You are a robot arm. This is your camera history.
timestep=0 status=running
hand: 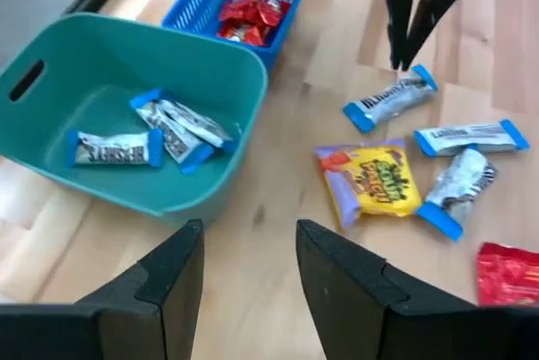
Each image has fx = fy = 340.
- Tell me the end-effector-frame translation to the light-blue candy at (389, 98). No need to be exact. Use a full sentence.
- Relative to the gripper's fingertips, the light-blue candy at (389, 98) is positioned 15 centimetres right, 1 centimetre up and 22 centimetres forward.
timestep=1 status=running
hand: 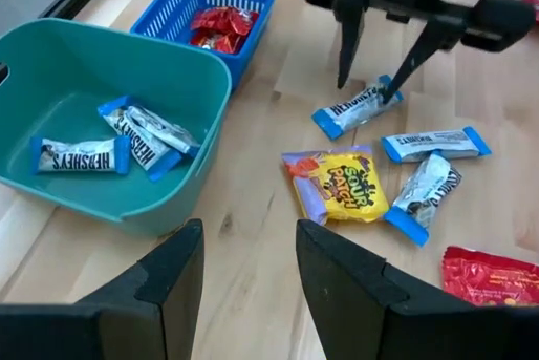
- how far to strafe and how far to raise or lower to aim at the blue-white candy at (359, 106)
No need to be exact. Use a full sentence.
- In the wrist camera view, aligning the jaws with the blue-white candy at (359, 106) takes a move of 12 centimetres right and 1 centimetre up.
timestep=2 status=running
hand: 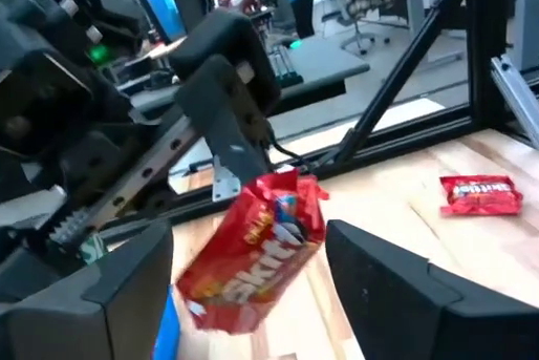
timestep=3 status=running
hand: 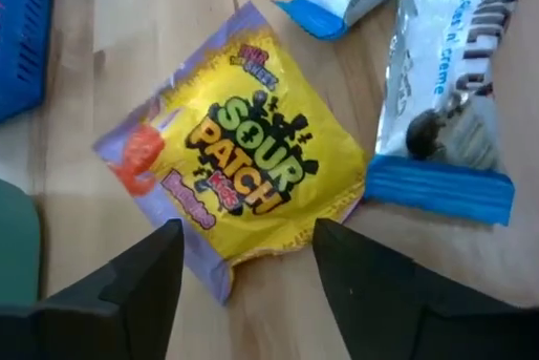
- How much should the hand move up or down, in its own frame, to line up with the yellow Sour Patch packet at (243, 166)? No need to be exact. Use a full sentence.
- The TCP, moving up or down in the tool frame to center on the yellow Sour Patch packet at (243, 166), needs to go 2 centimetres up.
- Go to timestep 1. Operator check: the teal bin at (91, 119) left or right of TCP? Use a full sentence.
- To line up with the teal bin at (91, 119), the gripper must shift left.
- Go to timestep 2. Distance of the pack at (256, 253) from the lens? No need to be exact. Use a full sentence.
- The range from the camera to the pack at (256, 253) is 10 centimetres.
